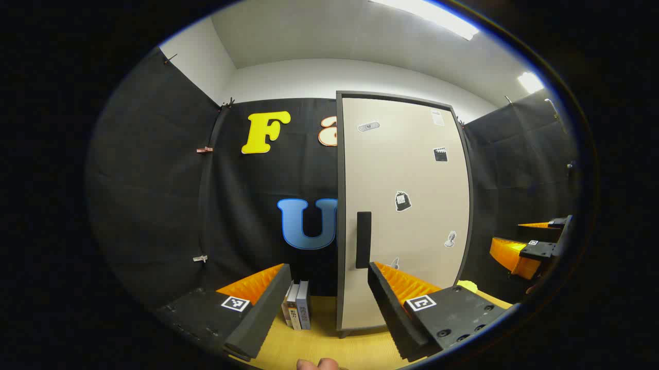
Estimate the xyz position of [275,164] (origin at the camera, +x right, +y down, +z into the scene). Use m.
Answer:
(-0.292, -0.135, 0.858)

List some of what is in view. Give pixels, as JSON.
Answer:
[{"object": "wooden table", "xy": [355, 349]}]

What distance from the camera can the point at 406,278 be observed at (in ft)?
0.335

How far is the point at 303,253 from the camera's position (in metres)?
0.802

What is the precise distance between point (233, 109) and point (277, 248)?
3.489ft

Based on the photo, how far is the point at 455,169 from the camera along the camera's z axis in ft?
1.182

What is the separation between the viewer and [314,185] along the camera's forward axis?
853 mm

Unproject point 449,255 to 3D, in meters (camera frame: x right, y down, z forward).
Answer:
(0.344, 0.222, 0.335)

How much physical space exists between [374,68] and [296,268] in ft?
5.932

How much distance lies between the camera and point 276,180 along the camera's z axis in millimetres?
846

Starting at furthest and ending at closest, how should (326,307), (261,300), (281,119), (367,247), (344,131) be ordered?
1. (281,119)
2. (326,307)
3. (344,131)
4. (367,247)
5. (261,300)

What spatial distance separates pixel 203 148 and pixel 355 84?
3.909 feet

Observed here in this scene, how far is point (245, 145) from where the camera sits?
86.0 cm

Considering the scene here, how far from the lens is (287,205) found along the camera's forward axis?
82.4cm

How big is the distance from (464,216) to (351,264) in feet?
1.146

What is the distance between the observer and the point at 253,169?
84.6 centimetres

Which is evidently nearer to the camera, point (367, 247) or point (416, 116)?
point (367, 247)

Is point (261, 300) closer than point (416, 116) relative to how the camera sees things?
Yes
